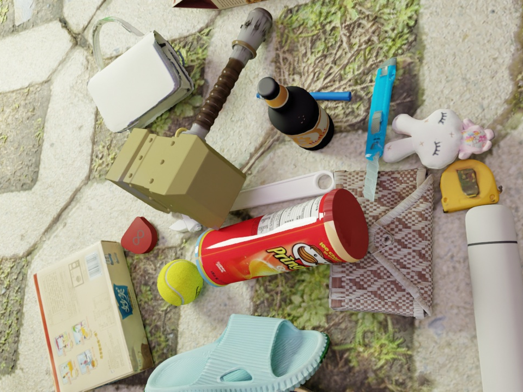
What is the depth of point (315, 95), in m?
0.708
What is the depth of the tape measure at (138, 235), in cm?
79.0
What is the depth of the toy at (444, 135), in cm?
60.5
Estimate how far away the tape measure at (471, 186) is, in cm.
59.7
